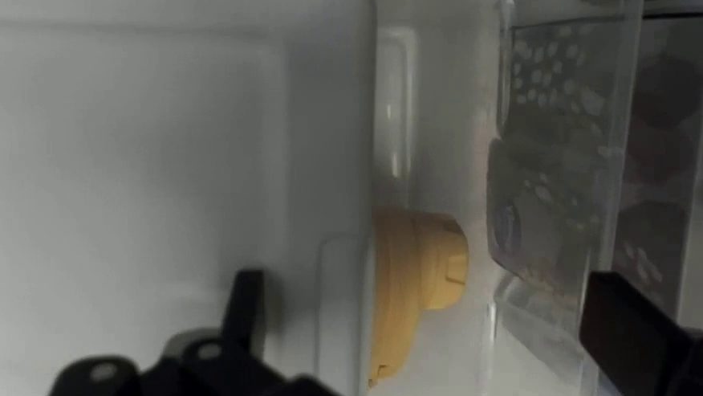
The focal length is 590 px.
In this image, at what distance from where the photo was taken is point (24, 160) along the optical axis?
0.135m

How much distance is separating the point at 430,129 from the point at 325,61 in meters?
0.153

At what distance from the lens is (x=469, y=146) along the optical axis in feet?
0.949

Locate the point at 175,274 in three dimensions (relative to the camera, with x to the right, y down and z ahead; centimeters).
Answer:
(-4.5, 1.9, 14.5)

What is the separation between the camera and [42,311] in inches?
5.67

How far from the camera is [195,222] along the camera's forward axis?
0.469 feet

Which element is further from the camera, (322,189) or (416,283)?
(416,283)

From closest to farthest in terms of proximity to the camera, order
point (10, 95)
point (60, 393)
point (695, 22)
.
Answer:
point (60, 393)
point (10, 95)
point (695, 22)

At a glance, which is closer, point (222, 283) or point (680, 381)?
point (680, 381)

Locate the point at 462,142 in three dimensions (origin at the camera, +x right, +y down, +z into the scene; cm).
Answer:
(5.3, -2.6, 28.8)

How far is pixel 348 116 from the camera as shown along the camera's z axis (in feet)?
0.462

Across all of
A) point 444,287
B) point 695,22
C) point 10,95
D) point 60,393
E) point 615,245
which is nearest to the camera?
point 60,393

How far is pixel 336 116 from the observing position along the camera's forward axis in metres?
0.140

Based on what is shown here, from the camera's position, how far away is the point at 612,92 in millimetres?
214

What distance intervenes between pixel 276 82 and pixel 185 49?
0.022 m

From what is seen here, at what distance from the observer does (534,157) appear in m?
0.268

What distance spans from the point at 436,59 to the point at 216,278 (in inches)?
6.87

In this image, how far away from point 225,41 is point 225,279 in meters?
0.058

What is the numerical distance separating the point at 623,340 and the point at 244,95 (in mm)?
106

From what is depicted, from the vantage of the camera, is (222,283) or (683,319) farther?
(683,319)

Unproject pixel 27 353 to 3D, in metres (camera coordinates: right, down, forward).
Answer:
(-0.084, 0.040, 0.146)

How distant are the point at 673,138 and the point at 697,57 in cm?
2.4

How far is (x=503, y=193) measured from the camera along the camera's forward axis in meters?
0.292
